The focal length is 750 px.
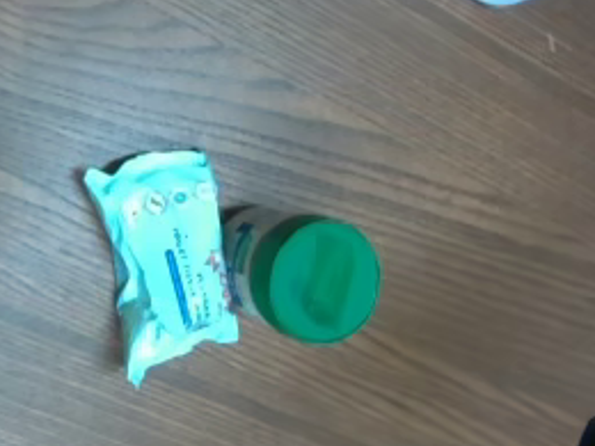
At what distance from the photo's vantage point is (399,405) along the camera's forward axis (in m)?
0.53

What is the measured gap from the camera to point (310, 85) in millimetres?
479

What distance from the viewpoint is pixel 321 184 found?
19.28 inches

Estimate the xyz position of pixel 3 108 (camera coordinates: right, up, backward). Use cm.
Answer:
(-16.3, 6.4, -39.0)

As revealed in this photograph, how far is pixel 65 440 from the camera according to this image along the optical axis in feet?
1.39

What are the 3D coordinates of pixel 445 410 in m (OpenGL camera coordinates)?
(0.097, -0.129, -0.551)

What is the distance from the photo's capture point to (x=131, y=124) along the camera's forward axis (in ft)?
1.40

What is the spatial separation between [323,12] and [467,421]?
301mm

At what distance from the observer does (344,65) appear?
490 millimetres

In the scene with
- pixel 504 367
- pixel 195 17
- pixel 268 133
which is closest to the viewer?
pixel 195 17

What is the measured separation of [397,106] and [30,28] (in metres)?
0.24

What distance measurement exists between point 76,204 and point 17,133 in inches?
2.09

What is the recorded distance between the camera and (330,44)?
1.588 ft

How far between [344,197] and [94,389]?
0.20 meters

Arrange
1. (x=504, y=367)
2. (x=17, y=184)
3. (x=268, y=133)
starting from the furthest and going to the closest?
(x=504, y=367)
(x=268, y=133)
(x=17, y=184)

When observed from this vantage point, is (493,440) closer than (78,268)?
No

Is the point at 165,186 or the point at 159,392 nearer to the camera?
the point at 165,186

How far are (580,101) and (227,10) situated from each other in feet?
0.91

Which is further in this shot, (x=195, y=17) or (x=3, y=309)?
(x=195, y=17)

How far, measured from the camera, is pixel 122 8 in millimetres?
418

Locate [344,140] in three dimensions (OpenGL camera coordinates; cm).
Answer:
(2.7, 5.3, -49.4)

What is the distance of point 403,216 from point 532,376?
0.16 m

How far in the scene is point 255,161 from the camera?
18.36 inches
